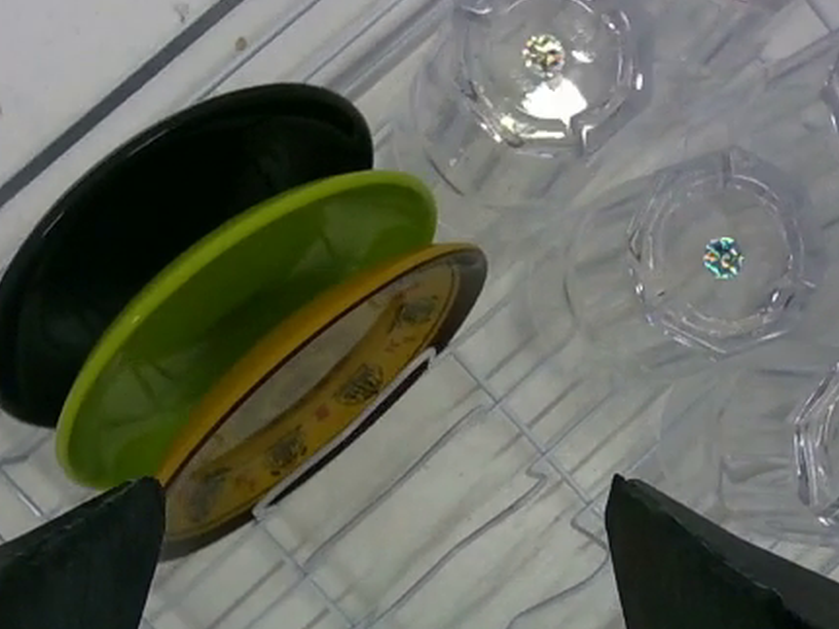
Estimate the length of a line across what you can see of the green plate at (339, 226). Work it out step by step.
True size ≈ 12.5 cm
Edges: (59, 454), (395, 173)
Size in pixels = √((395 - 59)² + (454 - 173)²) = 438 px
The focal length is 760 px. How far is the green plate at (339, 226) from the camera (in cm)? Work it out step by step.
Depth = focal length · true size / size in pixels = 760 · 12.5 / 438 = 21.7 cm
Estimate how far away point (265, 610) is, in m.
0.334
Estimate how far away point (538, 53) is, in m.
0.233
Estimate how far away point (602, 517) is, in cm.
34.7
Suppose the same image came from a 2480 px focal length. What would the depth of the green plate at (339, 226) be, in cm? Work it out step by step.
Depth = focal length · true size / size in pixels = 2480 · 12.5 / 438 = 70.8 cm
